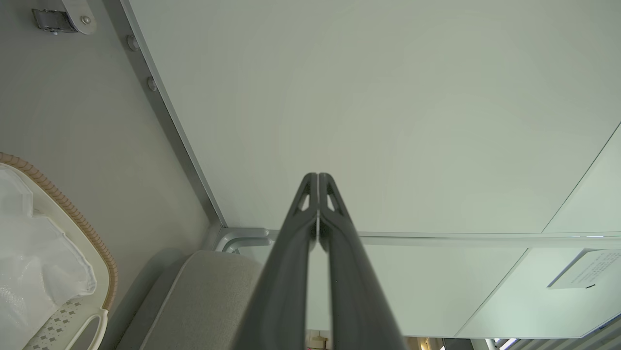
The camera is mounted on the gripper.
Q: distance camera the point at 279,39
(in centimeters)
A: Looks like 48.9 centimetres.
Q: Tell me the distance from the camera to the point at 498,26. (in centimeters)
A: Approximately 42.6 centimetres.
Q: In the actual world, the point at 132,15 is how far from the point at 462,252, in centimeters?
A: Somewhere around 115.5 centimetres.
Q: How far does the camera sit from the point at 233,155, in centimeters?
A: 68.0 centimetres.
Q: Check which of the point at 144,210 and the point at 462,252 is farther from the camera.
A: The point at 462,252 is farther.
